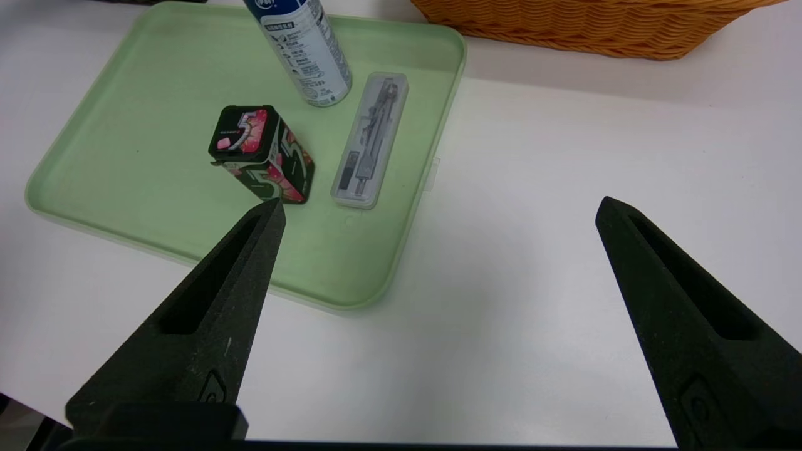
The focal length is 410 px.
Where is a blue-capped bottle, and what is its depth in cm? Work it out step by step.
Pixel: (306, 50)
Edges: (279, 58), (331, 26)
Span in the image = sqrt((331 - 279)^2 + (58 - 26)^2) = 61 px
Actual span ≈ 4.7 cm
Depth = focal length * actual span / span in the image = 410 * 4.7 / 61 = 31.6 cm
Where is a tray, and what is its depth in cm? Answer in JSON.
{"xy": [125, 125], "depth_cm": 41.0}
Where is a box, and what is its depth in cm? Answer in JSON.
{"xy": [259, 153], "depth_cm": 26.5}
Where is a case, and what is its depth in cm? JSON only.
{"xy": [369, 141], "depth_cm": 33.2}
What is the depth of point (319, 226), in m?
0.326
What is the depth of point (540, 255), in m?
0.287
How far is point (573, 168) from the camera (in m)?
0.307
